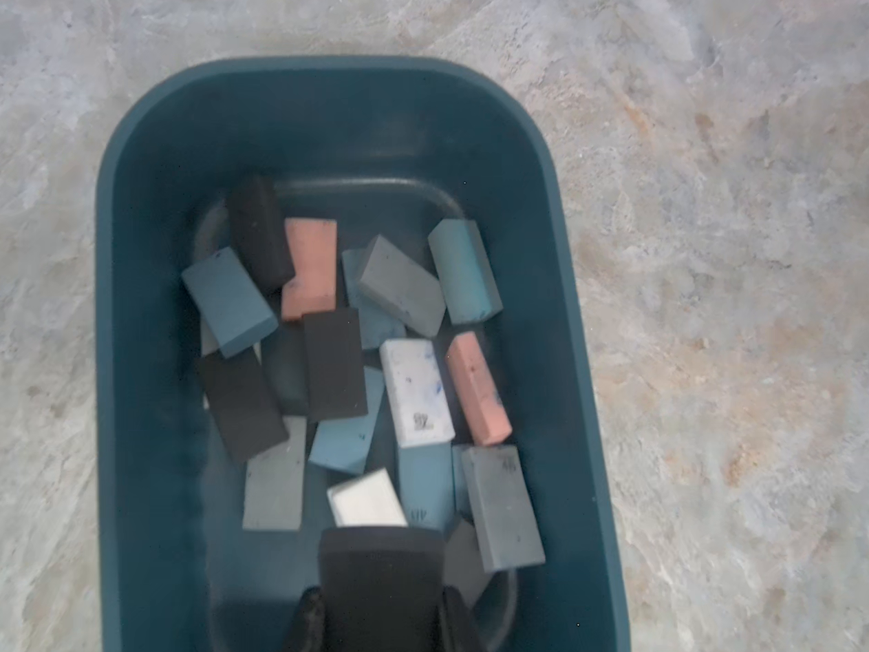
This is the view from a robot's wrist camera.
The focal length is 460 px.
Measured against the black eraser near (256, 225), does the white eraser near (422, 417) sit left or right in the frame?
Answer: right
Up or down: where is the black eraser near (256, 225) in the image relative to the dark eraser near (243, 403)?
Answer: up
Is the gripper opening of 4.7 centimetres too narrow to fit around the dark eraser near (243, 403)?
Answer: no
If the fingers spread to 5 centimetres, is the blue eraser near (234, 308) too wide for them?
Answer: no
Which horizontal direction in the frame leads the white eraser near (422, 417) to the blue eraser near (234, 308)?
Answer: left
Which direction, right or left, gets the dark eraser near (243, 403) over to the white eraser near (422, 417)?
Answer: right
